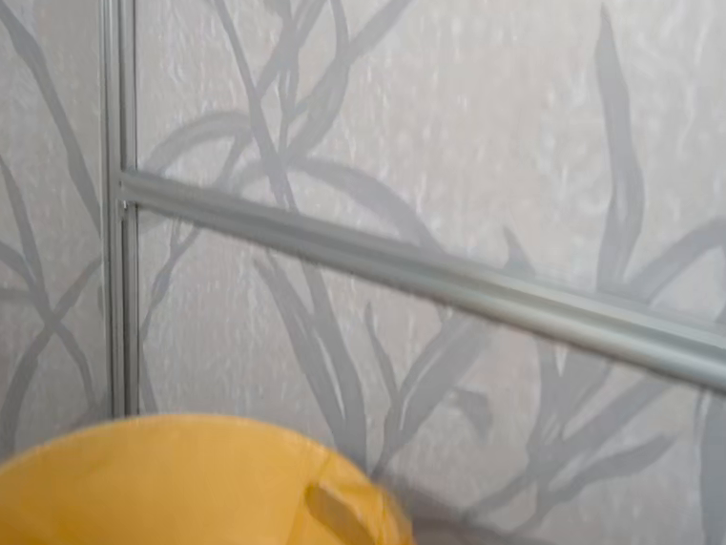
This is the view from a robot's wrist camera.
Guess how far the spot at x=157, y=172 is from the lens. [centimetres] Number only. 78.8
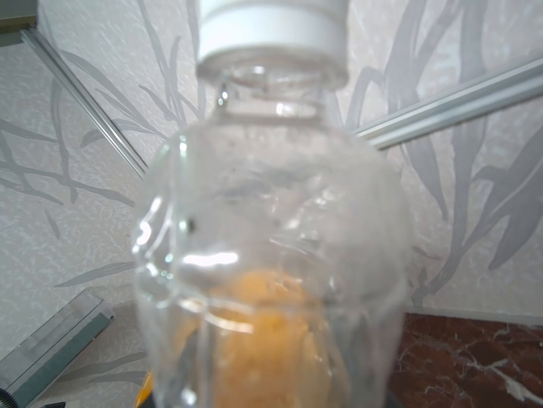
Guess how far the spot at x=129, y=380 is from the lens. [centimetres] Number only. 60.8
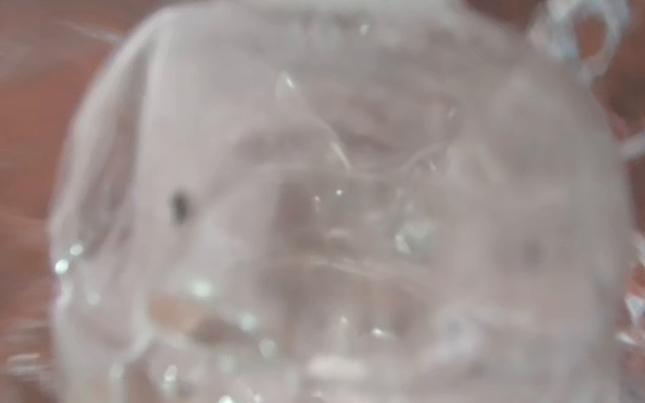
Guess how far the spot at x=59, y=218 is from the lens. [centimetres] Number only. 17.7
